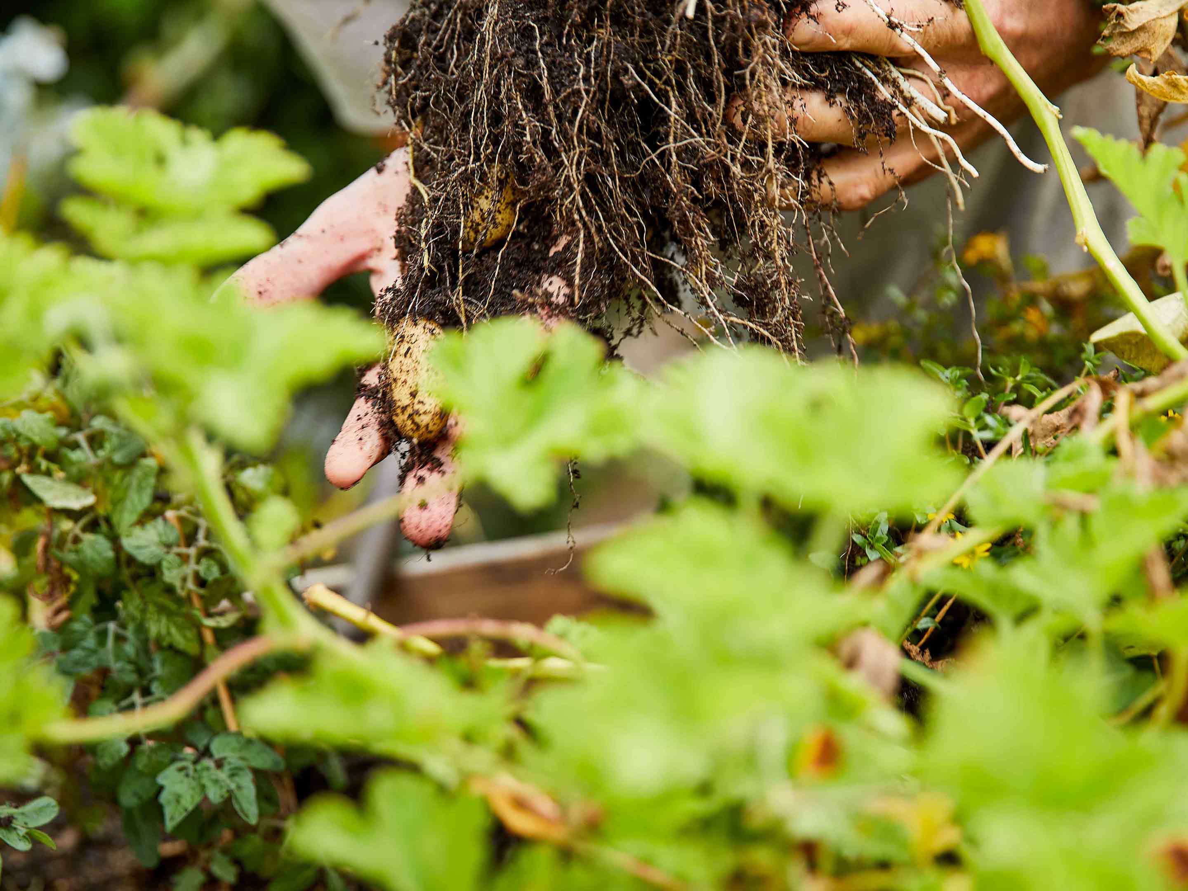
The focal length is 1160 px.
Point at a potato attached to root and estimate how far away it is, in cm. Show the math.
Location: (413, 380)
Endpoints: (408, 319), (420, 441)
Size in the image = sqrt((420 - 408)**2 + (441 - 319)**2) = 123 px
Actual size ~ 5.2 cm
Depth = focal length * actual size / size in the image = 1160 * 5.2 / 123 = 49.0 cm
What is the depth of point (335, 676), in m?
0.23
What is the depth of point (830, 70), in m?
0.48
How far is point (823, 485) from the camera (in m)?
0.22
